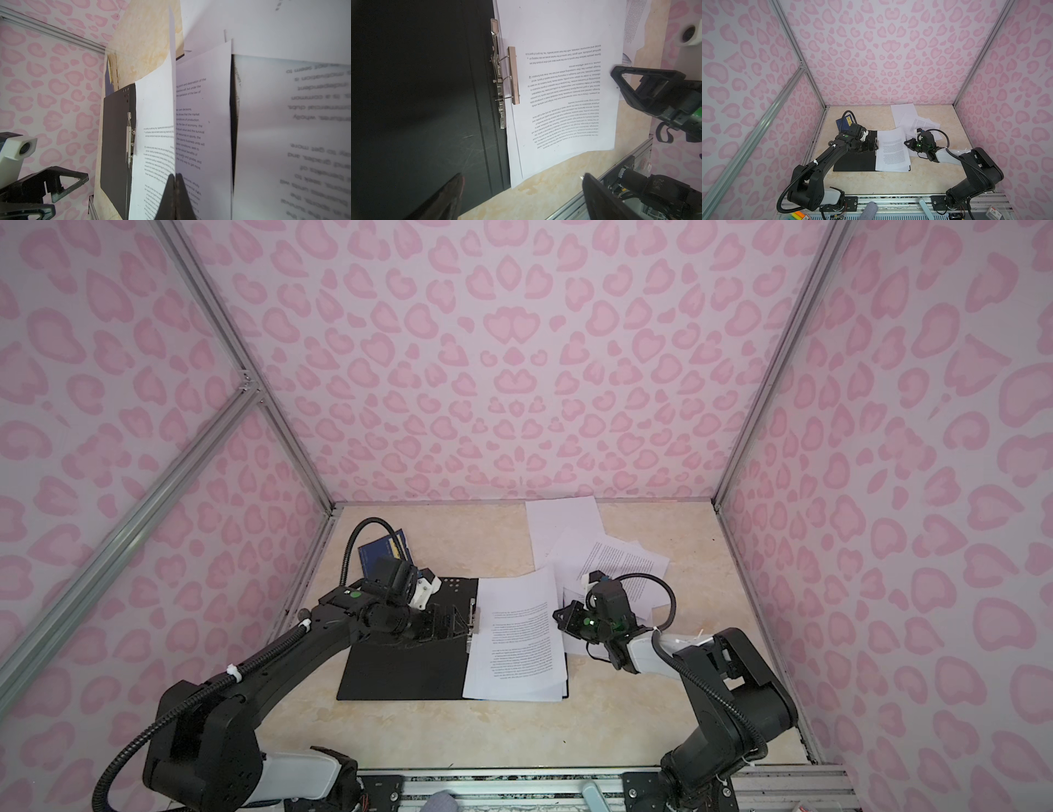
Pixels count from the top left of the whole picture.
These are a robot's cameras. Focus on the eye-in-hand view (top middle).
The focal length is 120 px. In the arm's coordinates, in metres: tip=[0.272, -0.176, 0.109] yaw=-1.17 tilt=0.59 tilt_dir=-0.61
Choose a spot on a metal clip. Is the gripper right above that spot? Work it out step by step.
Metal clip: at (513, 76)
Going straight down, the gripper lands at: (487, 137)
Gap right in the picture ≈ 0.030 m
Gap up in the picture ≈ 0.079 m
Picture right, in the arm's axes = (cos(yaw), sin(yaw)) = (cos(-1.17), sin(-1.17)) = (0.390, -0.921)
Picture up, in the arm's axes = (-sin(yaw), cos(yaw)) = (0.921, 0.390)
Move = gap right · picture right + gap up · picture up = 0.030 · (0.390, -0.921) + 0.079 · (0.921, 0.390) = (0.084, 0.003) m
New position = tip + move = (0.272, -0.176) + (0.084, 0.003) = (0.356, -0.173) m
Distance to move = √(0.084² + 0.003²) = 0.084 m
Lined up (within 0.02 m)? 0.084 ≥ 0.02, so no
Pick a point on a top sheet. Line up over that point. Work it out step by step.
Top sheet: at (559, 123)
Going straight down, the gripper lands at: (487, 137)
Gap right in the picture ≈ 0.144 m
Gap up in the picture ≈ -0.001 m
Picture right, in the arm's axes = (cos(yaw), sin(yaw)) = (cos(-1.17), sin(-1.17)) = (0.390, -0.921)
Picture up, in the arm's axes = (-sin(yaw), cos(yaw)) = (0.921, 0.390)
Move = gap right · picture right + gap up · picture up = 0.144 · (0.390, -0.921) + (-0.001) · (0.921, 0.390) = (0.055, -0.133) m
New position = tip + move = (0.272, -0.176) + (0.055, -0.133) = (0.327, -0.309) m
Distance to move = √(0.055² + (-0.133)²) = 0.144 m
Lined up to begin with (within 0.02 m)? 0.144 ≥ 0.02, so no
